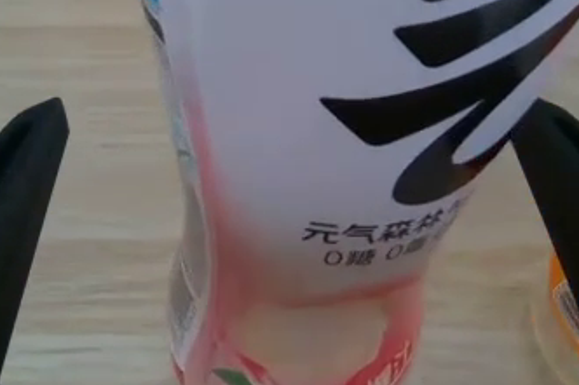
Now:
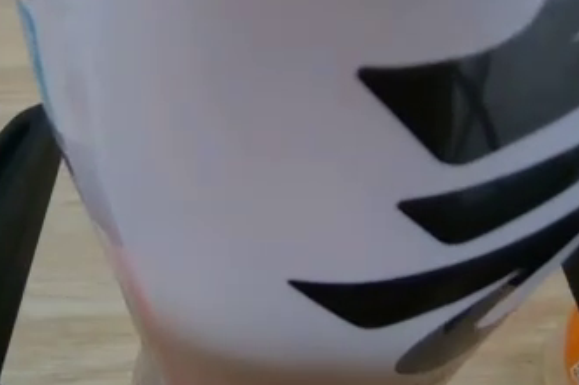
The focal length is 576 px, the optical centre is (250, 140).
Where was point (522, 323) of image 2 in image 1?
[513, 262]
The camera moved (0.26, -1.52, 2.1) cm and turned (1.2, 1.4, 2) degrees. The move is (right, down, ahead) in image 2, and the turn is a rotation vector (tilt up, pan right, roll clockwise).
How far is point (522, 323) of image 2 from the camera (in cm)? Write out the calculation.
Same point in image 1: (513, 262)
Lens distortion: small
Without the rotation = (513, 262) rotated by (-1.2, -1.4, -2) degrees = (502, 264)
Parallax in y = 264 - 323 = -59 px
Pixels from centre = 264 - 140 = 124 px
Depth = (focal length * move down - pixels from centre * move ahead) / parallax = (576 * (-1.52) - 124 * 2.1) / (-59) = (-875.52 - 260.4) / (-59) = -1135.92 / (-59) = 19.3 cm
